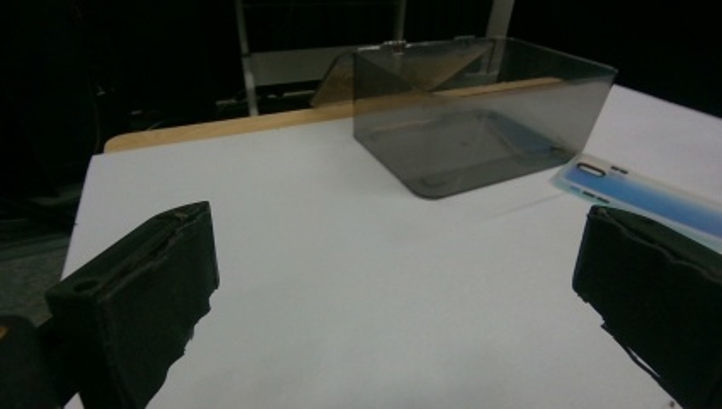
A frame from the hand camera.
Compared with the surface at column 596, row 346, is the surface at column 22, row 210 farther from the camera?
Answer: yes
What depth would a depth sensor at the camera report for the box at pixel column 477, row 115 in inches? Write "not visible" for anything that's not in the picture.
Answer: 12.1 inches
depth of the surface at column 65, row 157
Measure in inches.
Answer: 52.3 inches
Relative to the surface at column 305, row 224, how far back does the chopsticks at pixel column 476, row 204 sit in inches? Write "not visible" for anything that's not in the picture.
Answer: not visible
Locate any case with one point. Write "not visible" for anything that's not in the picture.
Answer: column 636, row 191
